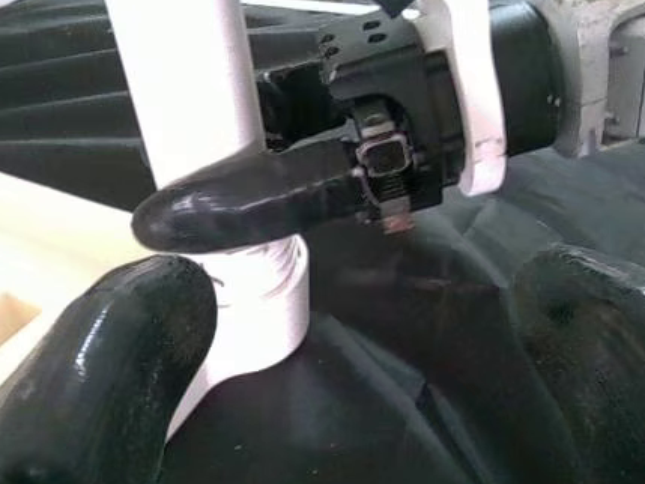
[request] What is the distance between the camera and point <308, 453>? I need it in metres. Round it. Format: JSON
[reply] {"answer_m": 0.21}
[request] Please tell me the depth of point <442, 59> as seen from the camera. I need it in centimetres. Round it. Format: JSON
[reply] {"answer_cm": 16}
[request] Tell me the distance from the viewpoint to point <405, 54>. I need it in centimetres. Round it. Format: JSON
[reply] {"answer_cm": 16}
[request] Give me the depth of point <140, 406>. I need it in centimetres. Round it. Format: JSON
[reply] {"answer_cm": 7}
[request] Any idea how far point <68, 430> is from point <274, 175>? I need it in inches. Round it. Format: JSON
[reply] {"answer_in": 5}
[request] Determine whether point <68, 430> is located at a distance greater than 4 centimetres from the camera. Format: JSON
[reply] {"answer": true}
